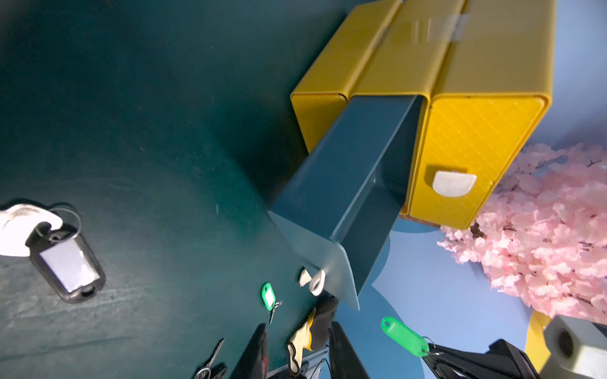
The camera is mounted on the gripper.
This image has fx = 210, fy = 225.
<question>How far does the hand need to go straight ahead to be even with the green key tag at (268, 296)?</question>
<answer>roughly 159 mm</answer>
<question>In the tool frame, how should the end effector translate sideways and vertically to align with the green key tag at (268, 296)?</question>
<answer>47 mm to the left; 173 mm down</answer>
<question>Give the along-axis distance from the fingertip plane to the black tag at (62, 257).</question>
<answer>roughly 32 mm</answer>
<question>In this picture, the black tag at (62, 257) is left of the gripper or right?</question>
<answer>left</answer>
